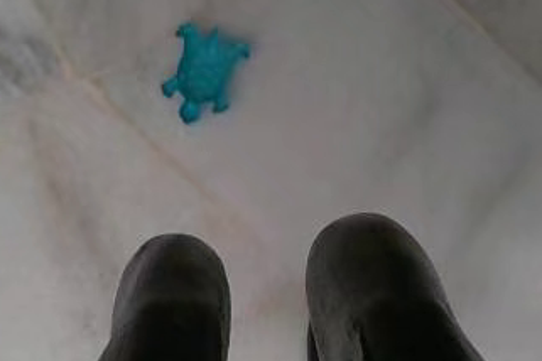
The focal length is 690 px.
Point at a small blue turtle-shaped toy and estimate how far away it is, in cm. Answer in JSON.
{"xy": [203, 68], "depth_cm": 65.3}
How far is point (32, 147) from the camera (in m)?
0.692
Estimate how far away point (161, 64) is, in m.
0.675
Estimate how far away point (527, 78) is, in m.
0.644
